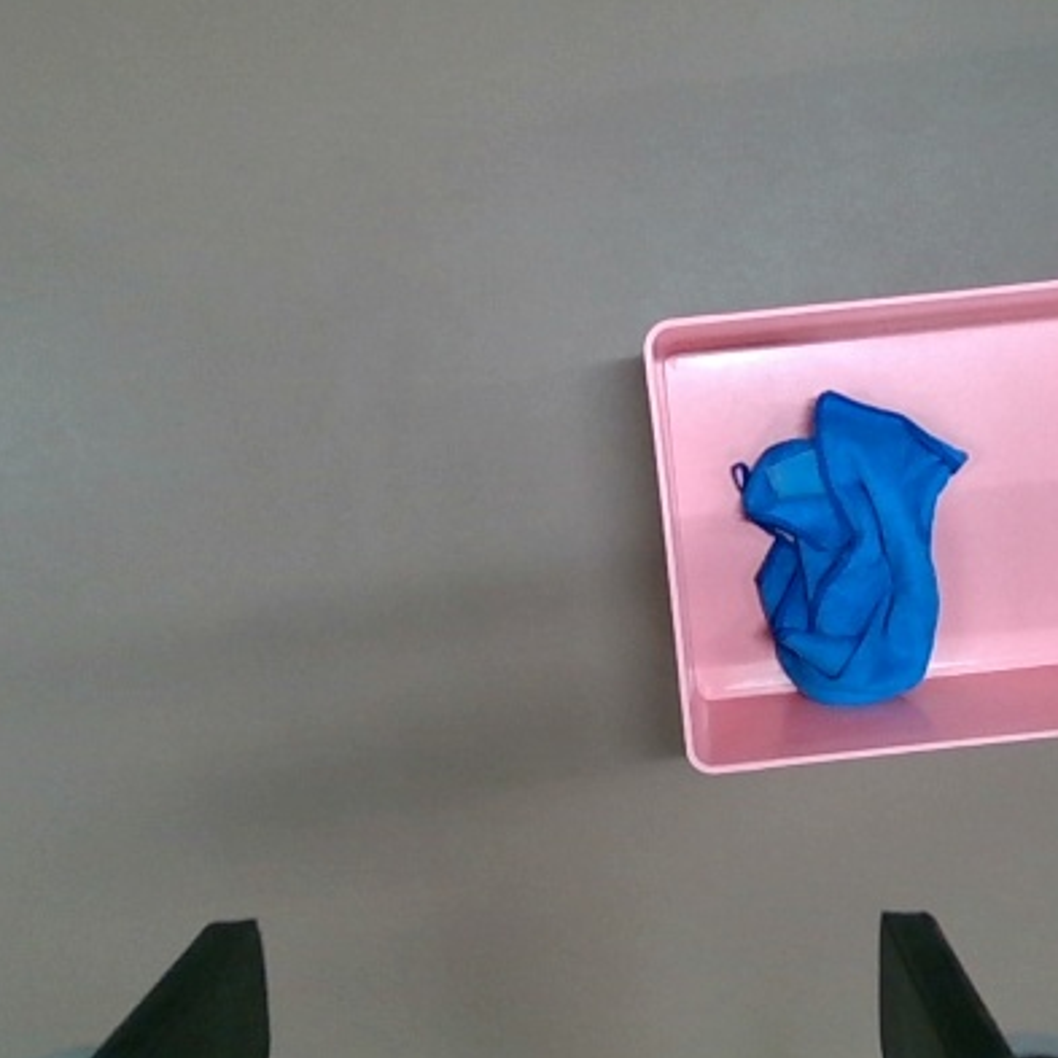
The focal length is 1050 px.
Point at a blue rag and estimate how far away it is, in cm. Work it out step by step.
Position in the image: (846, 496)
Edge pixels: (809, 694), (859, 405)
Apparent size = √((859 − 809)² + (694 − 405)²) = 293 px
Physical size ≈ 17.7 cm
Distance from the camera = focal length × physical size ÷ apparent size = 1050 × 17.7 ÷ 293 = 63.4 cm
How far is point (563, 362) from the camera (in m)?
0.63
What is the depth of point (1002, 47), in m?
0.59
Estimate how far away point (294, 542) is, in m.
0.65
